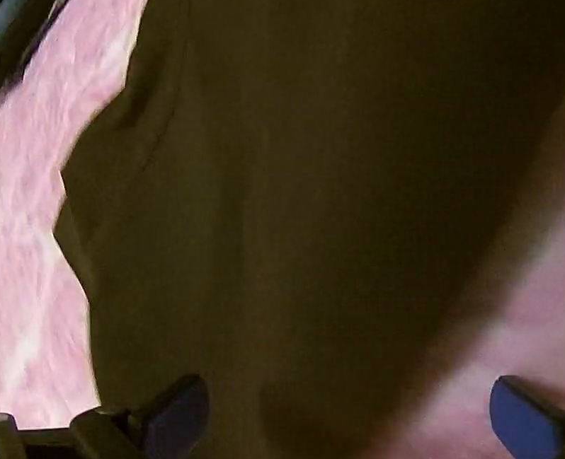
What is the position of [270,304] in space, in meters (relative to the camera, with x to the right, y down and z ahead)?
(-0.004, 0.023, 0.166)

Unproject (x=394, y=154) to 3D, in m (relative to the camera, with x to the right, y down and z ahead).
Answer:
(0.030, -0.021, 0.145)

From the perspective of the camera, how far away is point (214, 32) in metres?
0.226

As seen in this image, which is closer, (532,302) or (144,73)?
(532,302)

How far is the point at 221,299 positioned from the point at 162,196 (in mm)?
66

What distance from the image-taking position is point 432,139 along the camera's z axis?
14.2 centimetres

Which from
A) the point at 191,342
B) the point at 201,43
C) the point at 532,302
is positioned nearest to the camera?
the point at 532,302

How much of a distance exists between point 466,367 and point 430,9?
10.5 centimetres

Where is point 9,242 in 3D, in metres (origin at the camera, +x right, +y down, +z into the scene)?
(-0.267, 0.008, 0.476)

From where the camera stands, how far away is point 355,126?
0.489ft

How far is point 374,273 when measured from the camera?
15.2 cm

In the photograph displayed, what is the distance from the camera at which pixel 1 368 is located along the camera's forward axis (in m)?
0.419

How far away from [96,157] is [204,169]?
3.96 inches

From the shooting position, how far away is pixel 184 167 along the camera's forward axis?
0.225 m

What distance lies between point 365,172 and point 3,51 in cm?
64.4

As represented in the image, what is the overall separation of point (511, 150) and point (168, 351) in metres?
0.144

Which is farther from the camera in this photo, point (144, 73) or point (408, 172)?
point (144, 73)

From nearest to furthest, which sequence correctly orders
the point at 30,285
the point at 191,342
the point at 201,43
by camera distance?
the point at 191,342 → the point at 201,43 → the point at 30,285

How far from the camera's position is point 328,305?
156mm

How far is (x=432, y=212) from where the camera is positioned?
0.477 ft

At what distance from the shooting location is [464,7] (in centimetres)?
13.7

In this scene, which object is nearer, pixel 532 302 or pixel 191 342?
pixel 532 302

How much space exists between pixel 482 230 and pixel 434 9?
0.215ft
